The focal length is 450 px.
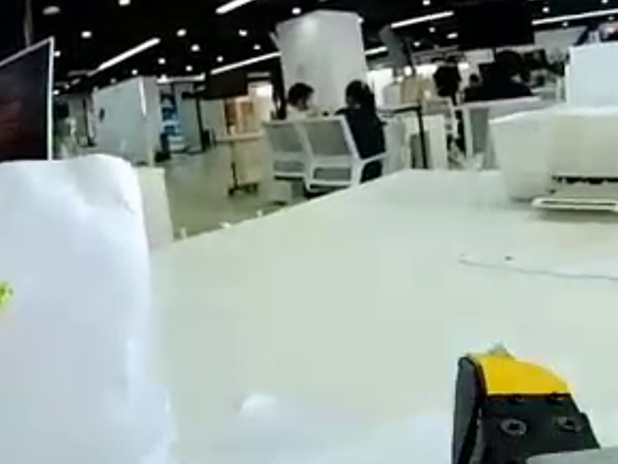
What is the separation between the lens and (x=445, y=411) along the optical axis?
10.61 inches

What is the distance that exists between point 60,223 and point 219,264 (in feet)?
1.035

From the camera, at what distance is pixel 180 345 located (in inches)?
15.37

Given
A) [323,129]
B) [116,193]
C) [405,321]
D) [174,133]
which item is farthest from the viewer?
[174,133]

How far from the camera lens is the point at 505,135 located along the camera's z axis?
2.337 feet

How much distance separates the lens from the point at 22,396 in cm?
24.4

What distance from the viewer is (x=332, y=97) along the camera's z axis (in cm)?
516.8

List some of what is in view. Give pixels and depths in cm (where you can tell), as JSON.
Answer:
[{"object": "single sheet", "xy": [572, 266], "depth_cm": 44.9}, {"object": "white printer", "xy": [604, 152]}, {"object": "table", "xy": [379, 302], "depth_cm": 45.0}, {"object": "monitor", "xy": [11, 99], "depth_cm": 70.3}]

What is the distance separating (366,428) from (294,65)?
521.7 cm

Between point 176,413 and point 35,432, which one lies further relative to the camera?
point 176,413

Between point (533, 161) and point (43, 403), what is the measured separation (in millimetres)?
762

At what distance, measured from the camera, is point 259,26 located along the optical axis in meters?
5.012

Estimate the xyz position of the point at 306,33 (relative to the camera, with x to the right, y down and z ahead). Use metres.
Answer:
(0.040, -2.332, 4.984)

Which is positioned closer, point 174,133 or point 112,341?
point 112,341

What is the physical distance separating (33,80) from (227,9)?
186.40 inches

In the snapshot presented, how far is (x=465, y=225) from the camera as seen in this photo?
676mm

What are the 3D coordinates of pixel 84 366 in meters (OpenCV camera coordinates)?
(-0.143, 0.096, 0.265)

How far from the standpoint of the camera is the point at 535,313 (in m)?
0.374
